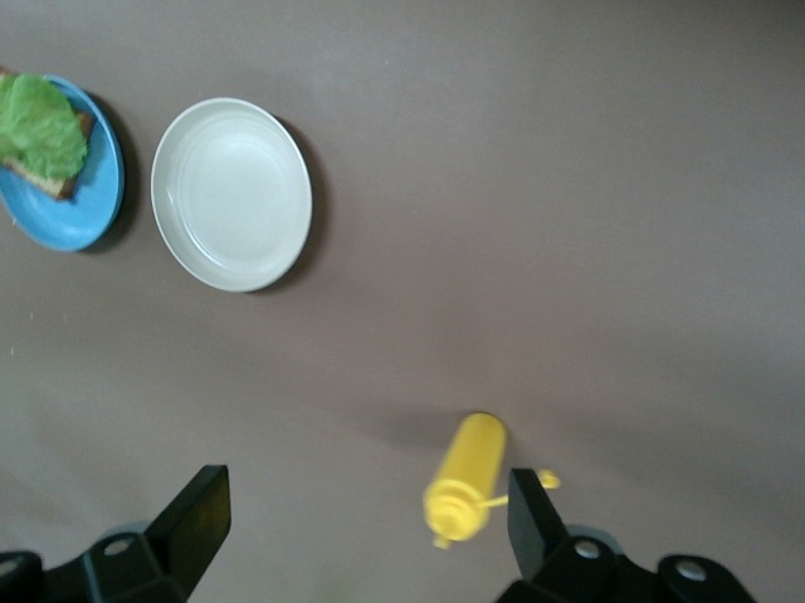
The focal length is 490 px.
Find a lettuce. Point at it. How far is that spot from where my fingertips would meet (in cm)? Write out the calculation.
Where the fingertips would meet: pixel (373, 480), depth ≈ 16.4 cm
Lettuce: pixel (40, 128), depth ≈ 53.6 cm
Ahead = object depth - fingertip depth = 53.6 - 16.4 = 37.2 cm
Right of the fingertips ≈ -39.5 cm
Down from the fingertips ≈ -25.5 cm
Distance = √(ahead² + right² + down²) = √(37.2² + (-39.5)² + (-25.5)²) = 60.0 cm
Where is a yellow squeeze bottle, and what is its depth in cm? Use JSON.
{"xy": [459, 490], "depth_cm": 37.4}
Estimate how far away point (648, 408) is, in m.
0.453
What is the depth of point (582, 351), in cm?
46.1
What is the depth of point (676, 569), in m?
0.097
